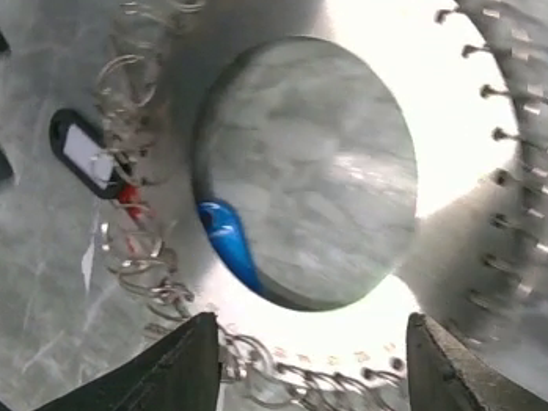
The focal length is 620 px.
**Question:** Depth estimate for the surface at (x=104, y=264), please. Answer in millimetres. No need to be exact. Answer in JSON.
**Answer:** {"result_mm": 268}

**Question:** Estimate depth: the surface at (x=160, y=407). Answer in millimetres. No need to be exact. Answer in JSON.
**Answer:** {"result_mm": 97}

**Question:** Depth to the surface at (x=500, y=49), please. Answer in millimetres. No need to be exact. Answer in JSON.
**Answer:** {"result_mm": 159}

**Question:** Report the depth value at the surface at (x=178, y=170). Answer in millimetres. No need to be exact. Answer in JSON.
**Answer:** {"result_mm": 233}

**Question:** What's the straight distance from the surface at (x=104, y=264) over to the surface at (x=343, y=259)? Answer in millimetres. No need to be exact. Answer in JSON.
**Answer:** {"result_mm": 117}

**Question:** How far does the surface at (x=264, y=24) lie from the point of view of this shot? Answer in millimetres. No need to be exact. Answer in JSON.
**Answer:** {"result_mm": 199}

